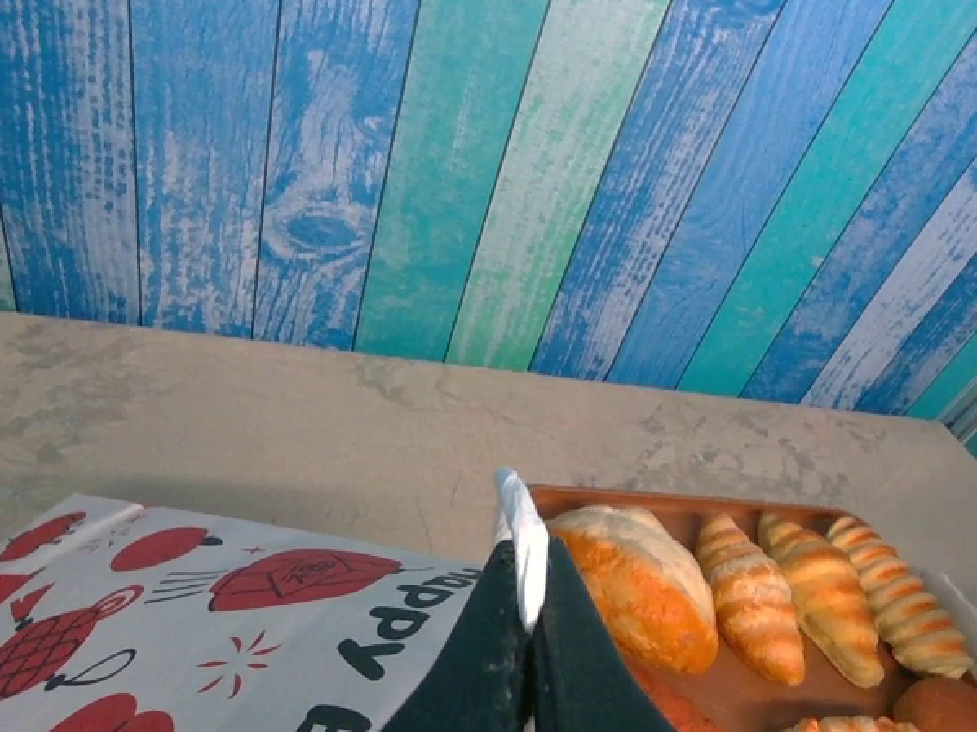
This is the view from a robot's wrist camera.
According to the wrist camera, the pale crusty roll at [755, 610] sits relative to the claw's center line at 310 millimeters down.
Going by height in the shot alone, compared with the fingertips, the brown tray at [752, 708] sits lower.
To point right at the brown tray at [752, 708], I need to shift 159 millimeters to the right and 354 millimeters down.
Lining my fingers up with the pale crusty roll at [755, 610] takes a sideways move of 169 millimeters to the right.
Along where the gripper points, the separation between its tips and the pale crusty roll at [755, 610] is 260 millimeters.
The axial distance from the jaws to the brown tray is 213 millimeters.
